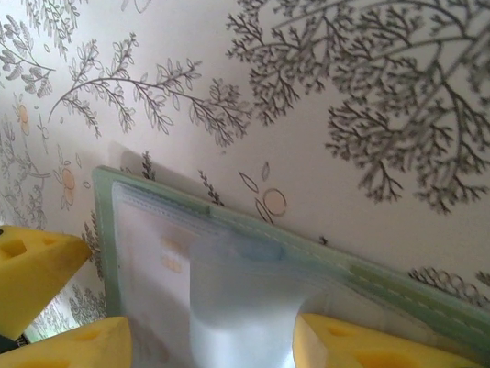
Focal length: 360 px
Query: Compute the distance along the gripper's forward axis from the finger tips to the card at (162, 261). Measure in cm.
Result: roughly 3cm
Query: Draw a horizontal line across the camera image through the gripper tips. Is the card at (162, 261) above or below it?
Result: above
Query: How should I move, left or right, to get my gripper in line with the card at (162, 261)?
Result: left
